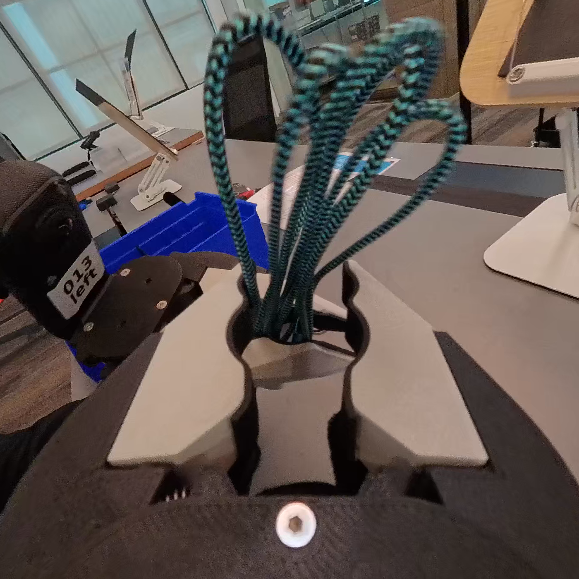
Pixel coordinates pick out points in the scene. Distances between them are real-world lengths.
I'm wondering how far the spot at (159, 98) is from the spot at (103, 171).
3.504 m

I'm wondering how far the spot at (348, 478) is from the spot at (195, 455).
0.226 m

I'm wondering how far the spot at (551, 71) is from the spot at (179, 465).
0.339 m

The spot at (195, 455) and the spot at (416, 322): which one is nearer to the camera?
the spot at (195, 455)

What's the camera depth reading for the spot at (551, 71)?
0.241 m

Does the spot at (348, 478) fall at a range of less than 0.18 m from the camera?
nope

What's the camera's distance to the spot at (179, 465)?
0.062 m

